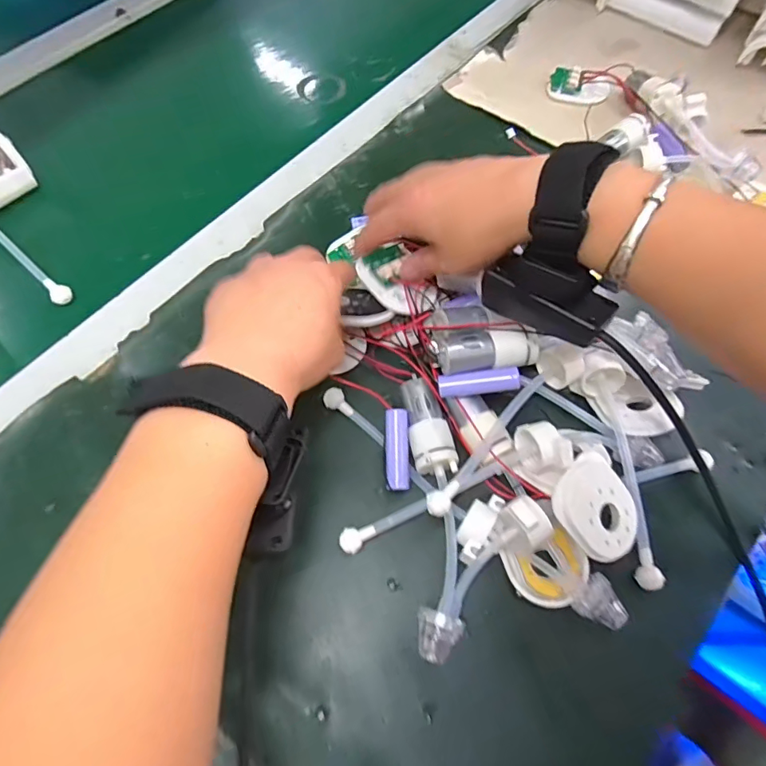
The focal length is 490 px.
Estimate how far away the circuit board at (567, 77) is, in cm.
48.2
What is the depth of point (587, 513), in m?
0.27
